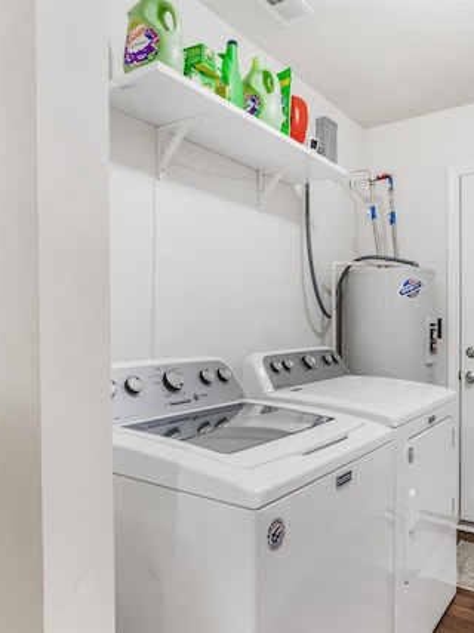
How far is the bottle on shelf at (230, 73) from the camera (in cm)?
173.3
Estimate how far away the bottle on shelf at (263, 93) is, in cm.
187.7
